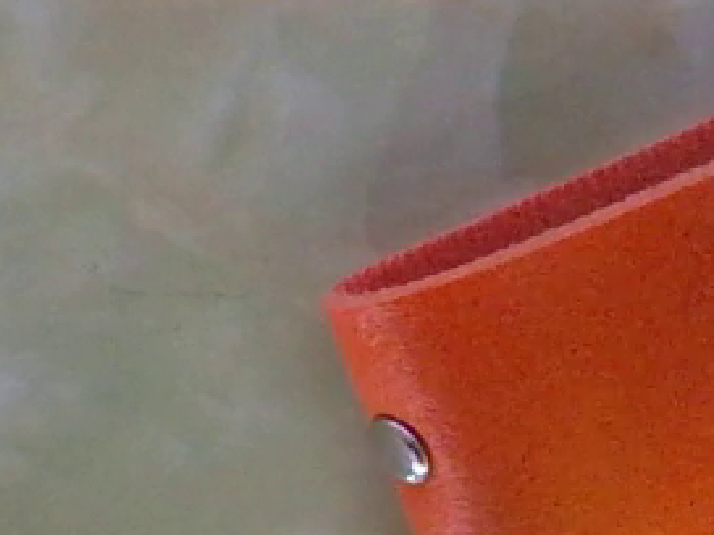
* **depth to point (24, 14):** 8.4 cm
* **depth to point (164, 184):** 9.0 cm
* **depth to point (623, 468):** 9.0 cm
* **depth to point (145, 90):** 8.8 cm
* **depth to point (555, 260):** 8.4 cm
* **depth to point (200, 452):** 9.5 cm
